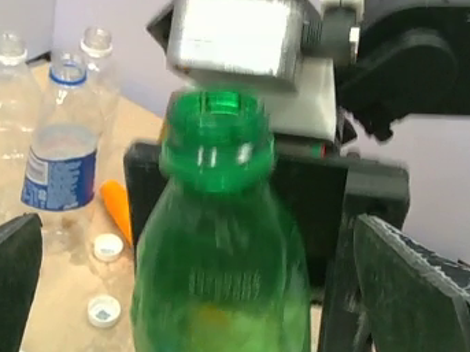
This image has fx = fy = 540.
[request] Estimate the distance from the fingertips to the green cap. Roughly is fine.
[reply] 3 centimetres.
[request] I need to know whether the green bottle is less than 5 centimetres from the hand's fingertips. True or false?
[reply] True.
